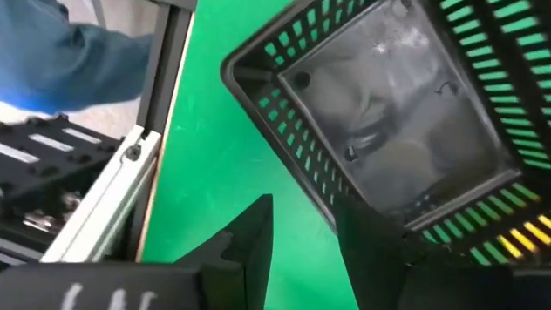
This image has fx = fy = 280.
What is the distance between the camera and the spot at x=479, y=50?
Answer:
~5.7 inches
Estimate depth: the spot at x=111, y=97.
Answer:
~19.1 inches
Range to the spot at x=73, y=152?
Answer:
~11.5 inches
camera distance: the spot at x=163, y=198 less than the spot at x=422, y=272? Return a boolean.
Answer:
false
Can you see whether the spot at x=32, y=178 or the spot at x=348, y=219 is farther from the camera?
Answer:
the spot at x=32, y=178
